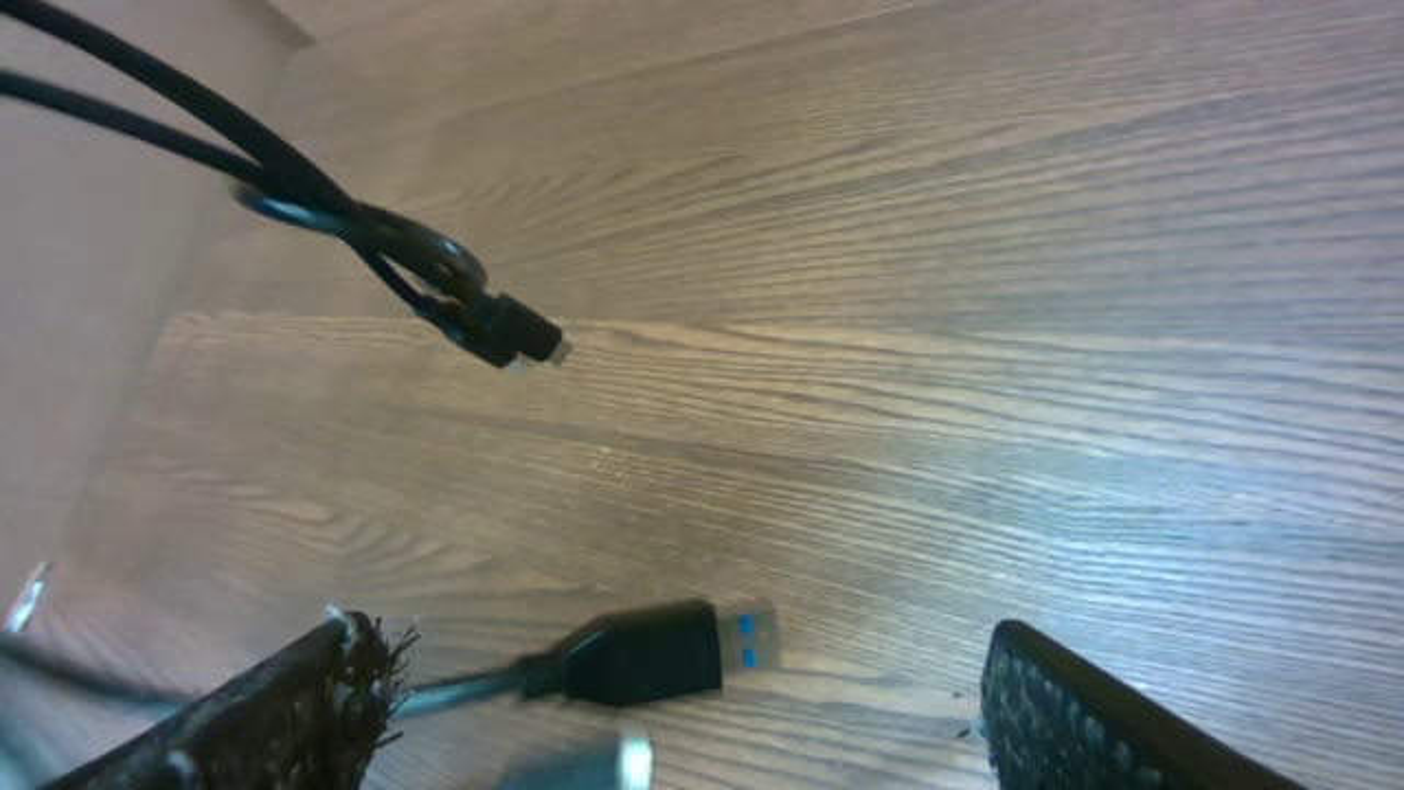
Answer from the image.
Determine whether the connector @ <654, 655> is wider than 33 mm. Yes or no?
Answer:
Yes
